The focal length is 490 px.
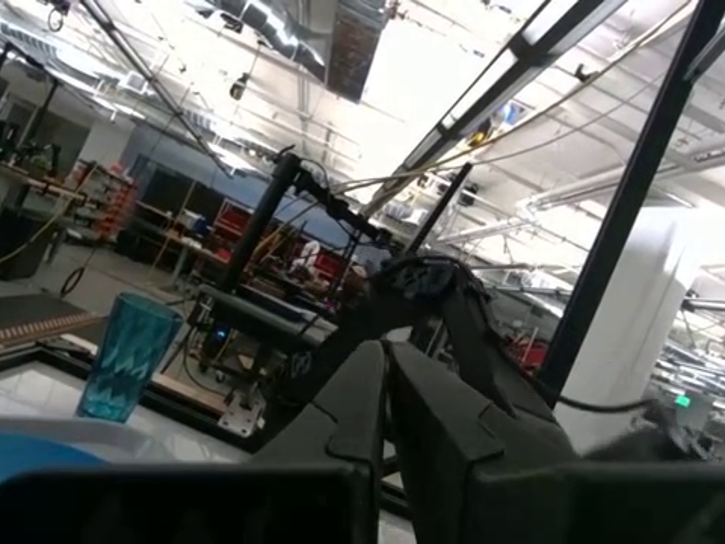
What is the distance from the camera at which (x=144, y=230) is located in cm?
503.7

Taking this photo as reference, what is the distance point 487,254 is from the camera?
5121 millimetres

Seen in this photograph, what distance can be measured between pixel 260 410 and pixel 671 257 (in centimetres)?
358.0

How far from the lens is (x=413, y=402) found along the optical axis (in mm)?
81

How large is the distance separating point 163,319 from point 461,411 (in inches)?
24.15

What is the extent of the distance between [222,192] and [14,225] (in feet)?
6.394

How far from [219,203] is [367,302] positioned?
4.814 meters

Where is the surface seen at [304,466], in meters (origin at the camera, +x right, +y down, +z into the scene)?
(-0.004, 0.014, 0.035)

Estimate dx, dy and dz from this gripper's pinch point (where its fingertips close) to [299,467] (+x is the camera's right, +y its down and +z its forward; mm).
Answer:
(-10, -6, -75)

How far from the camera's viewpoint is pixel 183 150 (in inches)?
198.82

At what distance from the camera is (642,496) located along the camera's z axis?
36 mm

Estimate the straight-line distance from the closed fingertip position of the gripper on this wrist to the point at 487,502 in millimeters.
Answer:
57

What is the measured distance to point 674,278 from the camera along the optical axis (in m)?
3.512

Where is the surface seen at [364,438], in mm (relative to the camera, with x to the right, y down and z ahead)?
(0, 22, 63)

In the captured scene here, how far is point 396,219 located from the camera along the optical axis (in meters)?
4.849

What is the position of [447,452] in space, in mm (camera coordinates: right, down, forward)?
(11, 24, 65)

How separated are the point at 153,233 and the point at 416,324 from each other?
5.070 m

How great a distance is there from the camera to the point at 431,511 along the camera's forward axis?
74mm

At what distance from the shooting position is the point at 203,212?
5.070 meters

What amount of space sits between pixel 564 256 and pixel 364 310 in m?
4.772
